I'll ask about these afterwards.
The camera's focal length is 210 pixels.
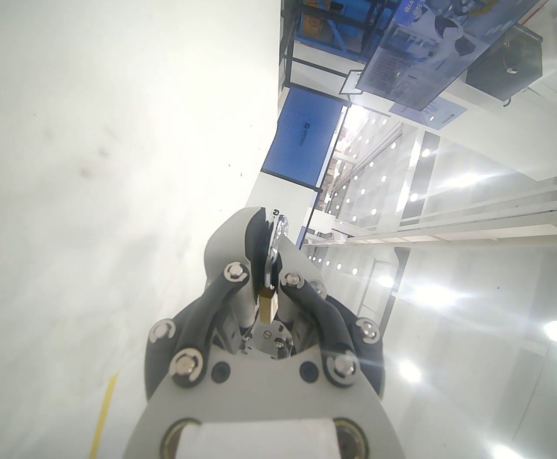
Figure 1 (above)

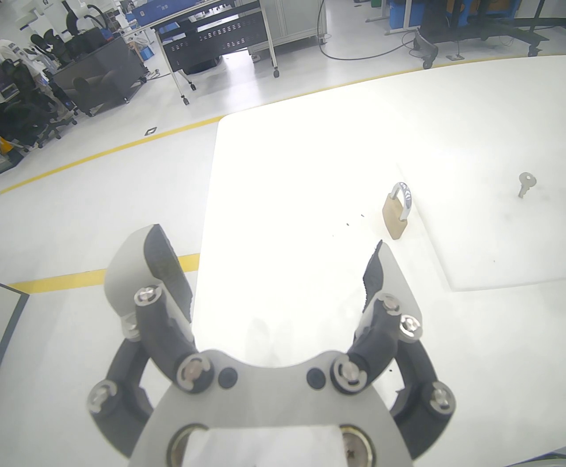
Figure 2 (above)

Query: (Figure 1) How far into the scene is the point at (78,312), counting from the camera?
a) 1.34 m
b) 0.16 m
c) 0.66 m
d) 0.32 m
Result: b) 0.16 m
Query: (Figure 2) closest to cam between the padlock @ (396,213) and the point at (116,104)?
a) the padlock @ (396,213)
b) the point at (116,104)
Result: a) the padlock @ (396,213)
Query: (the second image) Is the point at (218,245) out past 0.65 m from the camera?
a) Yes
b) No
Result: b) No
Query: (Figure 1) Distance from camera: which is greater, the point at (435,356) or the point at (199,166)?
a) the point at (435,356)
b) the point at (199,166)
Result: a) the point at (435,356)
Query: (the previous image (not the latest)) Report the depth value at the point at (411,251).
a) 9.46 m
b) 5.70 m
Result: b) 5.70 m
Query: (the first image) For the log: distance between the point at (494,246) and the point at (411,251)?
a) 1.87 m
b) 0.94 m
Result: a) 1.87 m
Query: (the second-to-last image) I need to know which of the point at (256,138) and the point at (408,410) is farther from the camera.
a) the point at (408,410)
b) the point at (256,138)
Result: a) the point at (408,410)
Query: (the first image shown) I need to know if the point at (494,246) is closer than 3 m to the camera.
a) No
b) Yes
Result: a) No
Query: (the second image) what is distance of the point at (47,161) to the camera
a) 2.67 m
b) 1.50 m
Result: a) 2.67 m
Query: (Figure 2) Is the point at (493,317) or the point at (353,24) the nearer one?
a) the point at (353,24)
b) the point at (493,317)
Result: b) the point at (493,317)
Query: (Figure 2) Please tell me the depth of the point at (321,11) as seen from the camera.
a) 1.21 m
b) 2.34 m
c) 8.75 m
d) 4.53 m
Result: b) 2.34 m
